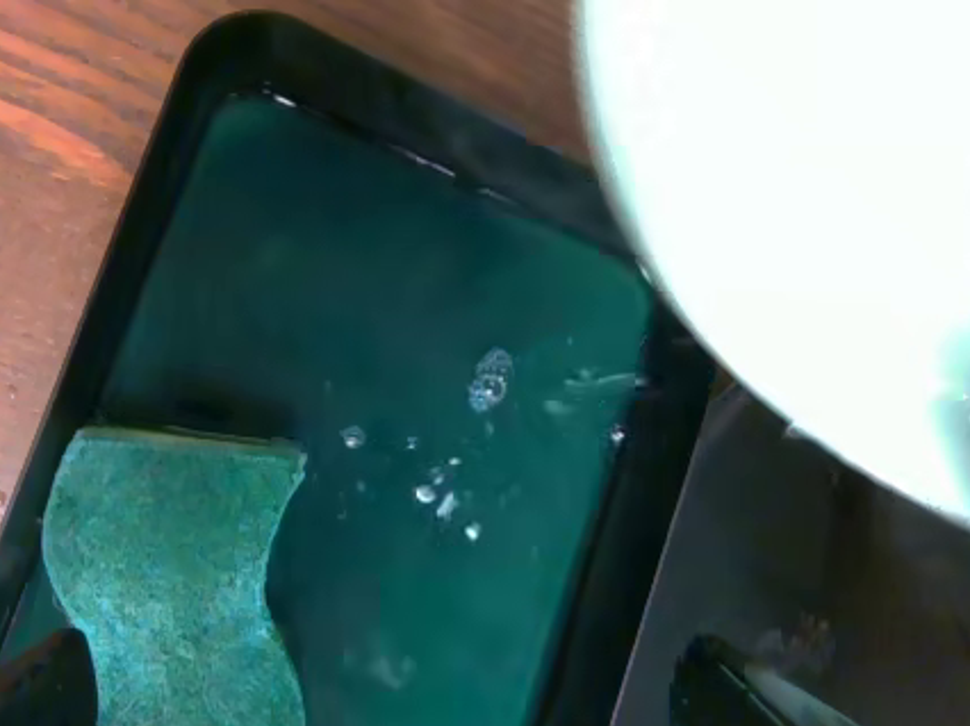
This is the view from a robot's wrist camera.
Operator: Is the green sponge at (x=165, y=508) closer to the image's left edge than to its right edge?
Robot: yes
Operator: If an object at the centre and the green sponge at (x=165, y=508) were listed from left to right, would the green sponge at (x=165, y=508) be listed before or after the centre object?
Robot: before
